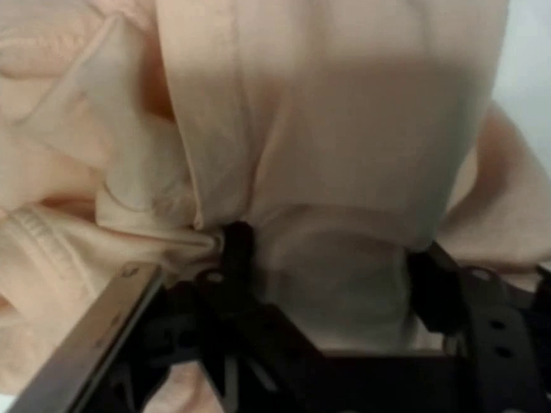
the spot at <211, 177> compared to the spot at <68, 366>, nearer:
spot at <68, 366>
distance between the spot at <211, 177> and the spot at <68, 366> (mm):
66
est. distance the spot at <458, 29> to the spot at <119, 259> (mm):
116
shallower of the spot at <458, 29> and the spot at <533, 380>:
spot at <533, 380>
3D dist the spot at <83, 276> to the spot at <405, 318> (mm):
100
